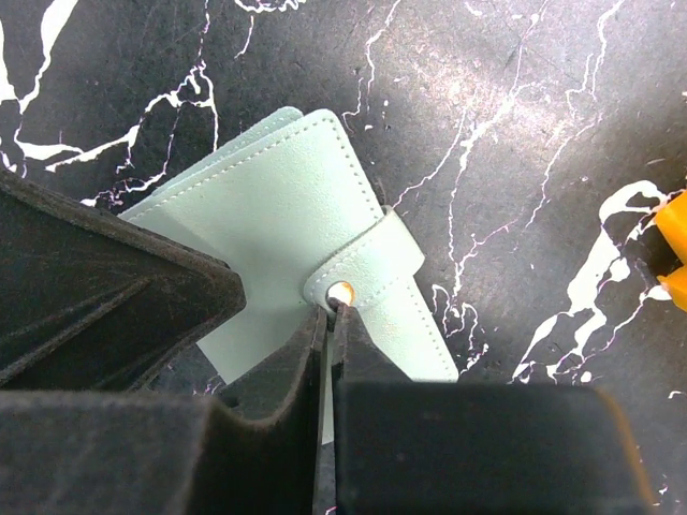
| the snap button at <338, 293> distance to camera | 6 inches |
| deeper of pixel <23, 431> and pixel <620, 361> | pixel <620, 361> |
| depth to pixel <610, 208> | 6 inches |
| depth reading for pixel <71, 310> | 4 inches |
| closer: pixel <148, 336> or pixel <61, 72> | pixel <148, 336> |
